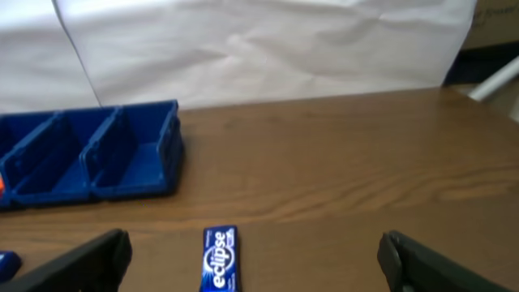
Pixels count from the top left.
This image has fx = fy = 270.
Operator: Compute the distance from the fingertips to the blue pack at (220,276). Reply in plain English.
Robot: The gap from the gripper tips to the blue pack at (220,276) is around 186 mm.
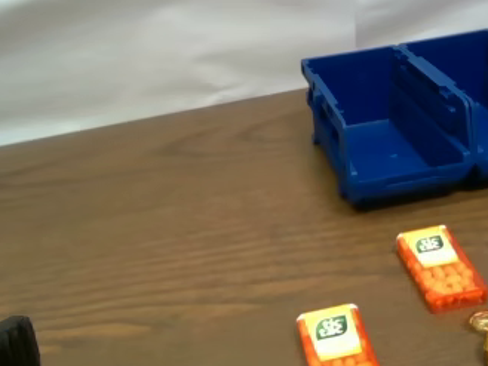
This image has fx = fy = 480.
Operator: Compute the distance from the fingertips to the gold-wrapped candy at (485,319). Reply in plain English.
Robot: The gap from the gripper tips to the gold-wrapped candy at (485,319) is around 232 mm.
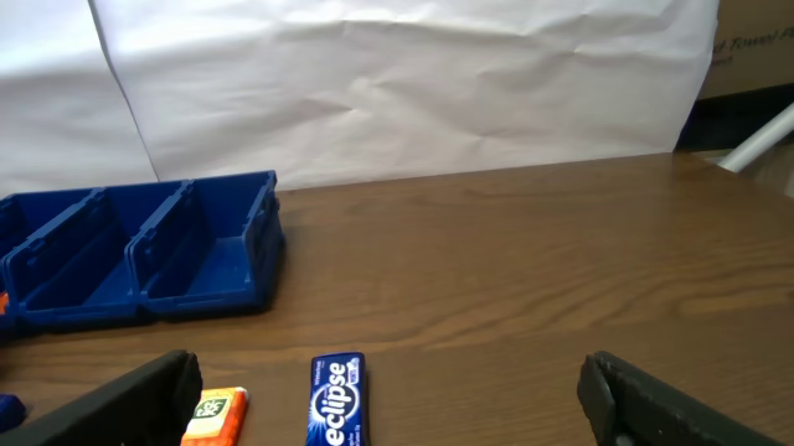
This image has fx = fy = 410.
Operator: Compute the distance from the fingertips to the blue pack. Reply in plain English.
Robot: The gap from the gripper tips to the blue pack is around 186 mm.
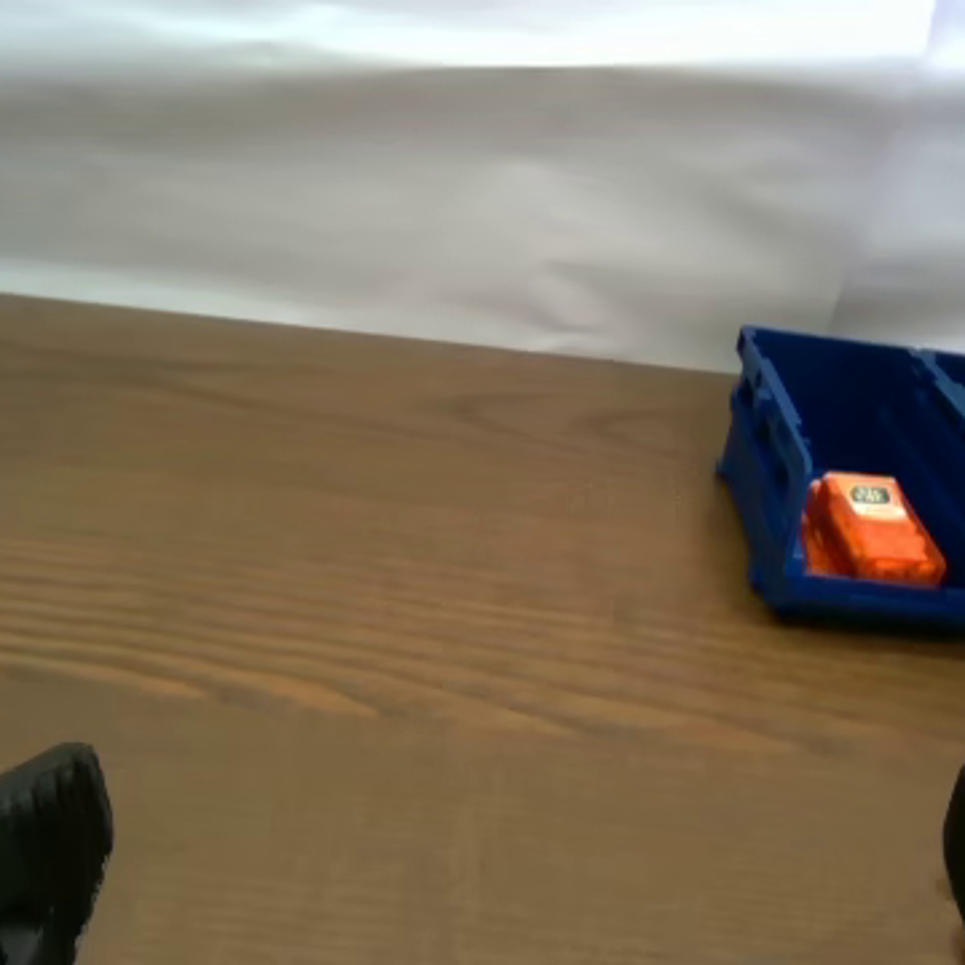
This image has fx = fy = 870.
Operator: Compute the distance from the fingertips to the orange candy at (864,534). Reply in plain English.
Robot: The gap from the gripper tips to the orange candy at (864,534) is around 317 mm.
